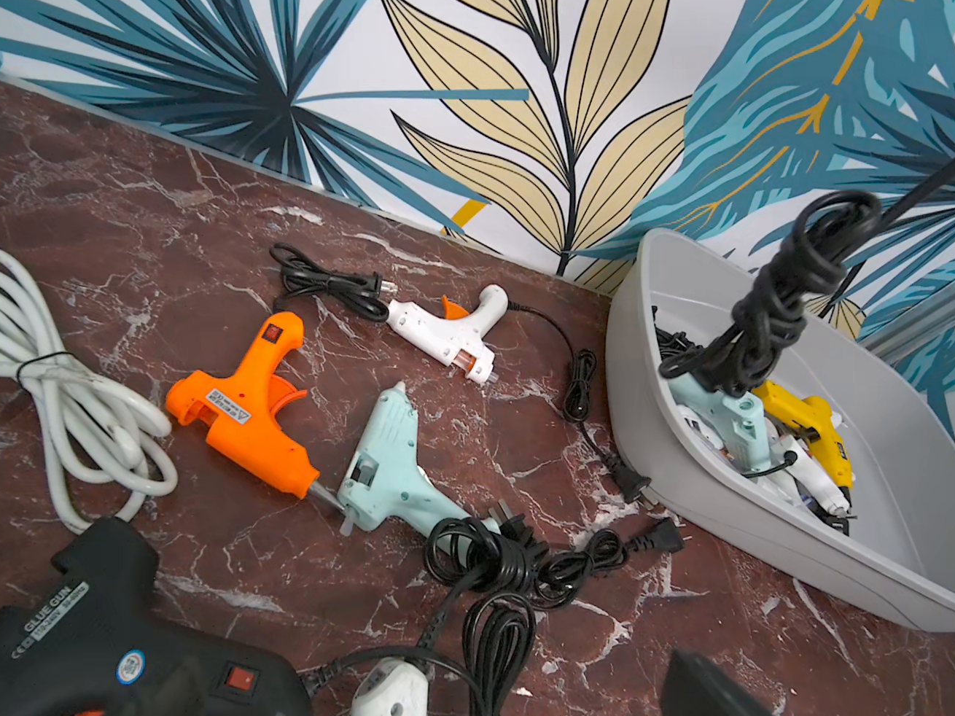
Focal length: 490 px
- If the photo is rotated 180 degrees, on which side of the mint glue gun @ <386, 486> does the black glue gun @ <85, 653> appear, right or left?
= right
- If a text caption were centered exactly between the mint glue gun @ <386, 486> and the black glue gun @ <85, 653>, on which side of the caption would the black glue gun @ <85, 653> be: left or right?
= left
- Suppose both were swapped for identical balls at the same spots. Which ball would appear tinier, the black glue gun @ <85, 653> or the mint glue gun @ <386, 486>?
= the mint glue gun
